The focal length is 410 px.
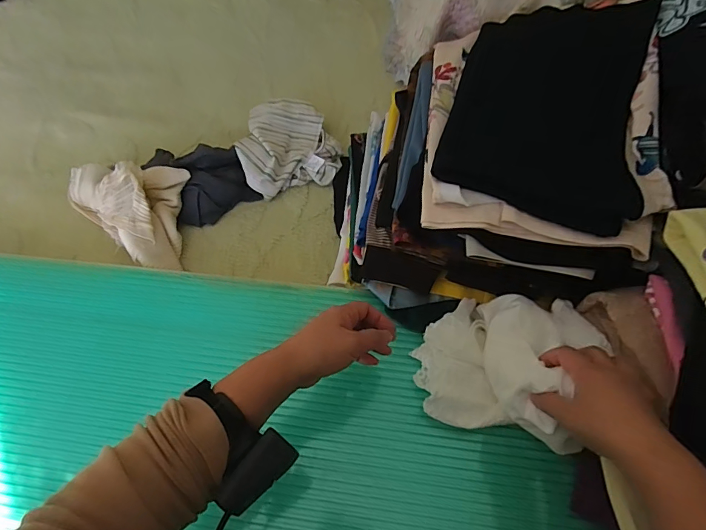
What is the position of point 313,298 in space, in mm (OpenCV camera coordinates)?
(-61, 49, 605)

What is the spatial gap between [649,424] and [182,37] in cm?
113.4

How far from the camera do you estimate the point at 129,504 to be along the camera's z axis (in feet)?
0.942

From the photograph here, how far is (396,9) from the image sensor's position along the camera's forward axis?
3.223 ft

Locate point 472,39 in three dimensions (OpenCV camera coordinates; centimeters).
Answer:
(15.3, -29.4, 55.8)

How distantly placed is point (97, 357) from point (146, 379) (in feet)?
0.249

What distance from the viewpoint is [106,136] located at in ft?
2.673

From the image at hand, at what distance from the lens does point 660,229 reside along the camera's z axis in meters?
0.459

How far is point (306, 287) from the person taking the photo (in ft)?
2.001

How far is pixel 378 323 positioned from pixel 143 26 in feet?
3.371

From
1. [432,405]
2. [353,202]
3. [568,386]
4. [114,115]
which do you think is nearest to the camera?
[568,386]

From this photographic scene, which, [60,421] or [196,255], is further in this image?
[196,255]

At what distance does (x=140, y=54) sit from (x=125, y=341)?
2.471 ft

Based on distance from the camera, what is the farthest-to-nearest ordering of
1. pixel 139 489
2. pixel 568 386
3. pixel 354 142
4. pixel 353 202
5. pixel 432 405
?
pixel 354 142 → pixel 353 202 → pixel 432 405 → pixel 568 386 → pixel 139 489

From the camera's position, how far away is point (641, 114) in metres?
0.486

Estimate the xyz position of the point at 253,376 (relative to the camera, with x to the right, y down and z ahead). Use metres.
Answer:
(-0.090, 0.099, 0.361)

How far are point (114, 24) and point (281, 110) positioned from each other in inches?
24.57

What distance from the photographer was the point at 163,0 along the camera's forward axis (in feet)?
3.451

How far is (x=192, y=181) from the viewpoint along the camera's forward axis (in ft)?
2.271

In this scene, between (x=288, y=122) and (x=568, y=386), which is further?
(x=288, y=122)

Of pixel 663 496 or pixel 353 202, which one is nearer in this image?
pixel 663 496

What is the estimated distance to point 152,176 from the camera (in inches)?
26.20

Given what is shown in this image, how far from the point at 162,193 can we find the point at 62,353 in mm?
292
